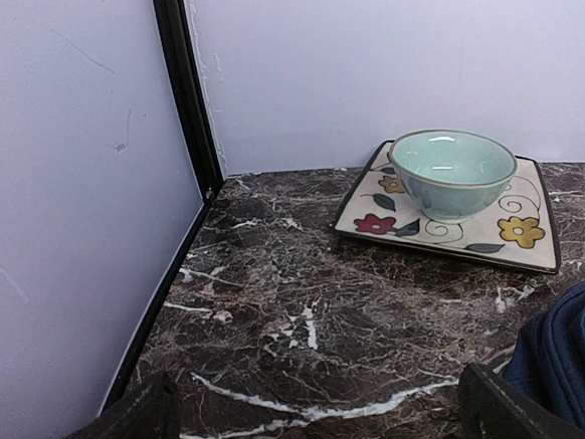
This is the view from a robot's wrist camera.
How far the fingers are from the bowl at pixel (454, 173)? 28.8 cm
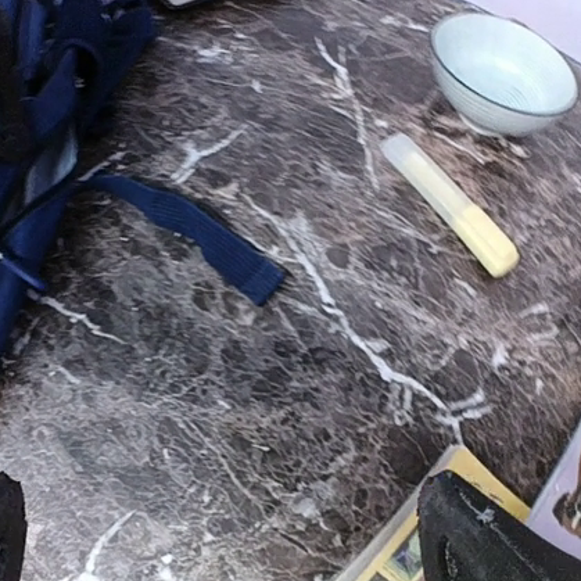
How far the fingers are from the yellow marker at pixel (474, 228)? 23.8 cm
